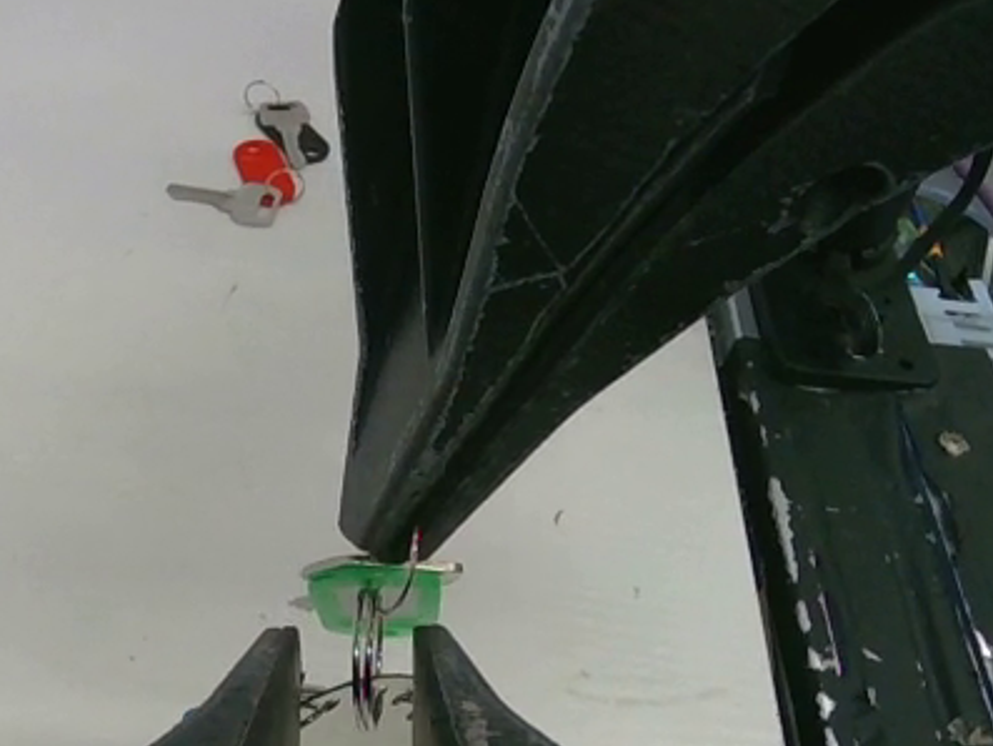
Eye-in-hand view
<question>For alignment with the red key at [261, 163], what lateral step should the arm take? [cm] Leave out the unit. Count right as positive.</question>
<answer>-4.5</answer>
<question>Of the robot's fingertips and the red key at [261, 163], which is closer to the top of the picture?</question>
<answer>the red key at [261, 163]</answer>
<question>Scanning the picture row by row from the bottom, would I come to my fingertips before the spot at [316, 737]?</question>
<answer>no</answer>
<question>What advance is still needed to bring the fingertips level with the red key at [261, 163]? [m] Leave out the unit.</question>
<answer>0.340</answer>
